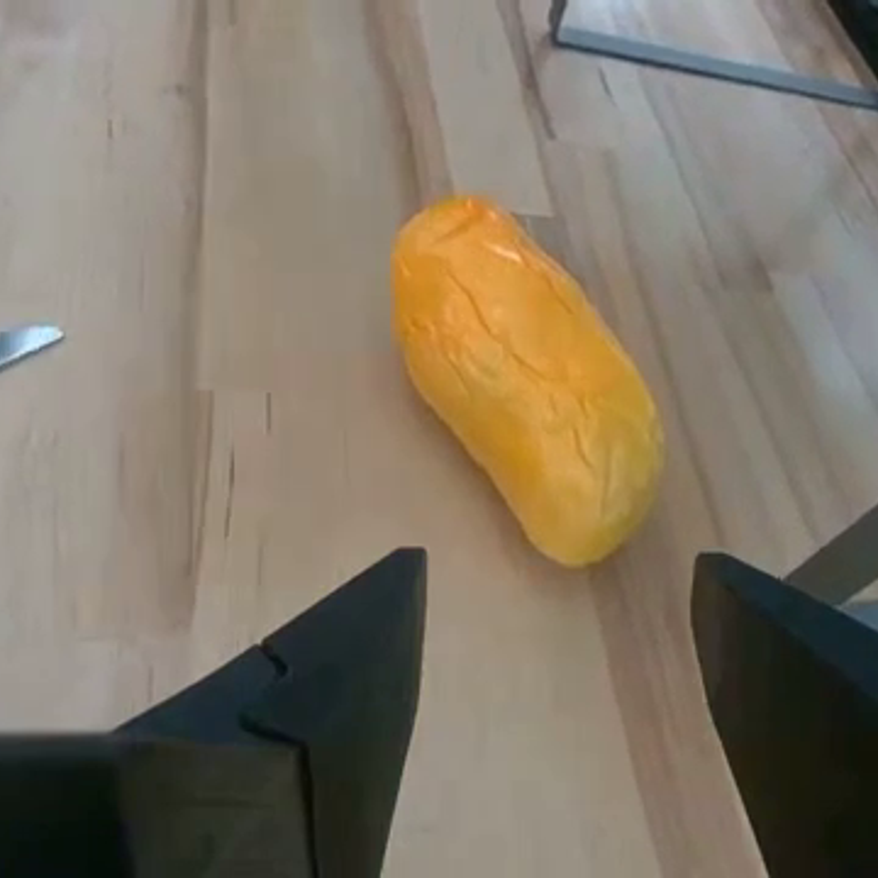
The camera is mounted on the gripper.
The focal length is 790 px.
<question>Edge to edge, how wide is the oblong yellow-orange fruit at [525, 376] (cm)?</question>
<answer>Approx. 5.4 cm.</answer>
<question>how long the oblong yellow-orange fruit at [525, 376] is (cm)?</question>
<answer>Approx. 11.2 cm.</answer>
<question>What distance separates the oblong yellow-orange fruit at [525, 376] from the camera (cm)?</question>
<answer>Approx. 21.3 cm.</answer>
